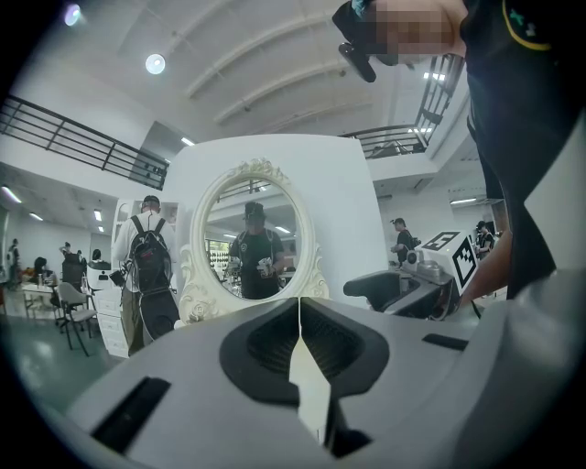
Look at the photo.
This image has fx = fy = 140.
Range to the spot at pixel (315, 125)? (Unit: inches) 157.2 inches
Range to the spot at pixel (346, 228)? (Unit: inches) 34.1 inches
Range to the spot at pixel (259, 137)? (Unit: inches) 56.3 inches
Range to the spot at pixel (317, 140)? (Unit: inches) 43.1 inches
Range to the spot at pixel (365, 227)? (Unit: inches) 33.4 inches
Range to the spot at pixel (413, 193)? (Unit: inches) 121.8 inches
